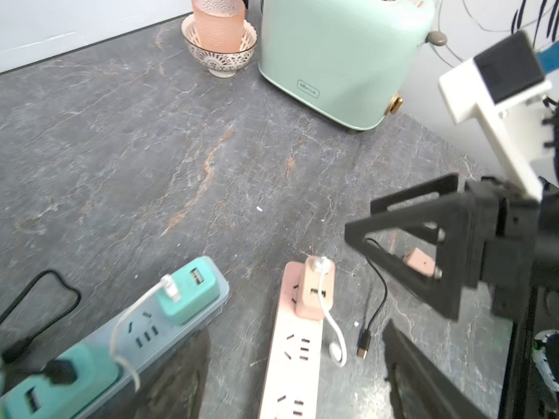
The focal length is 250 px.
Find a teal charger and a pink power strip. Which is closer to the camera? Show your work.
Teal charger: pixel (194, 278), depth ≈ 18.9 cm
Pink power strip: pixel (295, 347), depth ≈ 22.0 cm
Depths: 18.9 < 22.0
Closer: teal charger
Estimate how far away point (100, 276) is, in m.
0.243
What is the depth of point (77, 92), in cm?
34.9
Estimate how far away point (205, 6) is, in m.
0.357
